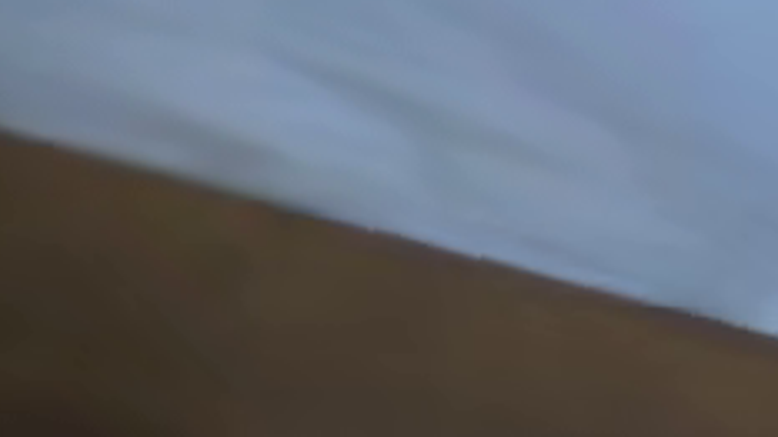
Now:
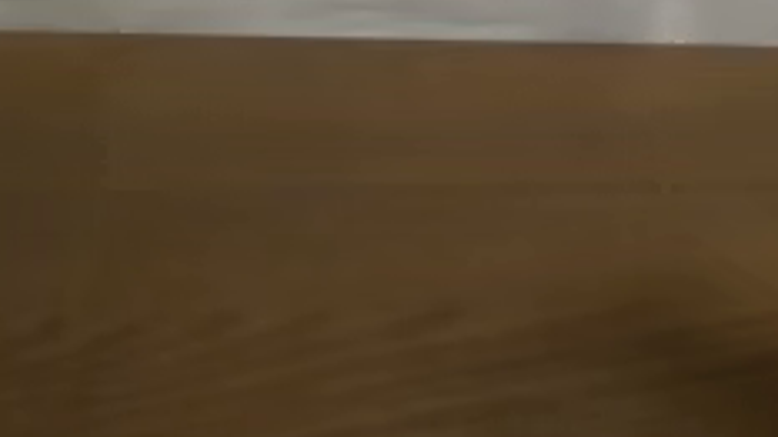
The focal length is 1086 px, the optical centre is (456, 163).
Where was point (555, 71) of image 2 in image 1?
[648, 352]
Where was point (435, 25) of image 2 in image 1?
[557, 265]
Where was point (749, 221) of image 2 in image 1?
out of view
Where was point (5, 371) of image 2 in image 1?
out of view
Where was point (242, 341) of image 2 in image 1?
out of view
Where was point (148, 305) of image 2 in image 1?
out of view
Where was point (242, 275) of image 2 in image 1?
out of view
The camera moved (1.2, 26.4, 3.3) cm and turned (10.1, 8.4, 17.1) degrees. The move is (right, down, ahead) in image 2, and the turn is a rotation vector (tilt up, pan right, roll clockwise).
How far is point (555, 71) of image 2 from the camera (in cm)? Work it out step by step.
Match in image 1: (648, 352)
Lens distortion: small
Without the rotation = (648, 352) rotated by (-10.1, -8.4, -17.1) degrees = (570, 505)
Parallax in y = 505 - 71 = 434 px
Pixels from centre = 505 - 163 = 342 px
Depth = (focal length * move down - pixels from centre * move ahead) / parallax = (1086 * 26.4 - 342 * 3.3) / 434 = (28670.4 - 1128.6) / 434 = 27541.8 / 434 = 63.5 cm
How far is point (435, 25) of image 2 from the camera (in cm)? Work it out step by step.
Match in image 1: (557, 265)
Lens distortion: small
Without the rotation = (557, 265) rotated by (-10.1, -8.4, -17.1) degrees = (455, 448)
Parallax in y = 448 - 25 = 423 px
Pixels from centre = 448 - 163 = 285 px
Depth = (focal length * move down - pixels from centre * move ahead) / parallax = (1086 * 26.4 - 285 * 3.3) / 423 = (28670.4 - 940.5) / 423 = 27729.9 / 423 = 65.6 cm
